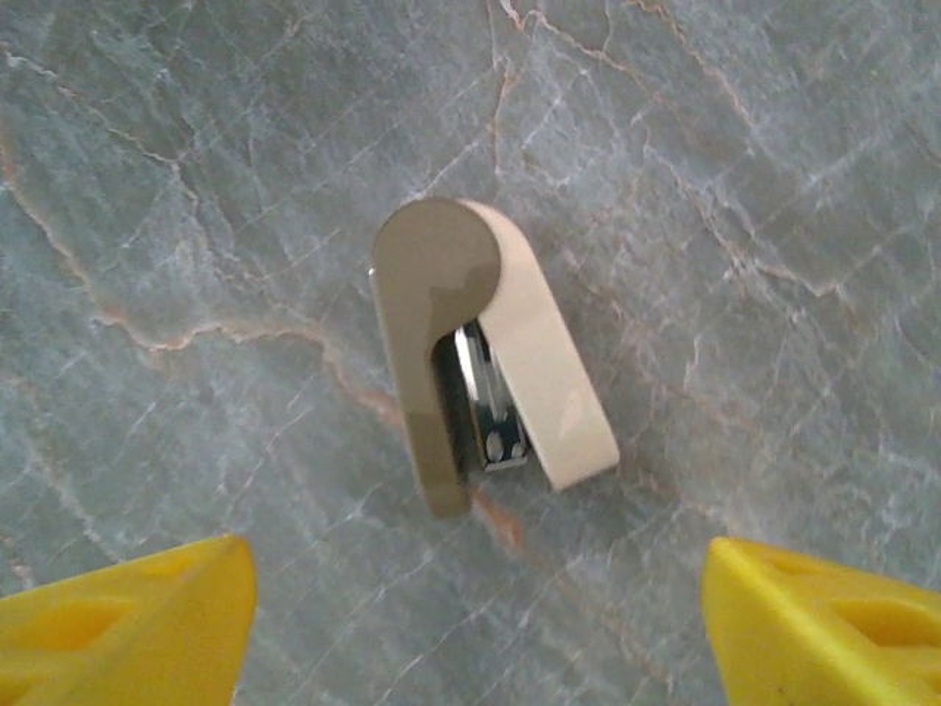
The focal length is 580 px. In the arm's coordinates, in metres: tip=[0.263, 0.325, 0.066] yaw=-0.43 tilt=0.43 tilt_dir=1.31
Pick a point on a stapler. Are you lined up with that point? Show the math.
Stapler: pixel (491, 381)
Spot straight below the gripper: (493, 486)
Gap right in the image ≈ 0.002 m
Gap up in the image ≈ 0.027 m
Image right, in the arm's axes = (cos(yaw), sin(yaw)) = (cos(-0.43), sin(-0.43)) = (0.909, -0.417)
Image up, in the arm's axes = (-sin(yaw), cos(yaw)) = (0.417, 0.909)
Move = gap right × image right + gap up × image up = 0.002 × (0.909, -0.417) + 0.027 × (0.417, 0.909) = (0.013, 0.024) m
Goal = tip + move = (0.263, 0.325) + (0.013, 0.024) = (0.276, 0.349) m
Distance to move = √(0.013² + 0.024²) = 0.027 m
Lined up (within 0.02 m)? 0.027 ≥ 0.02, so no
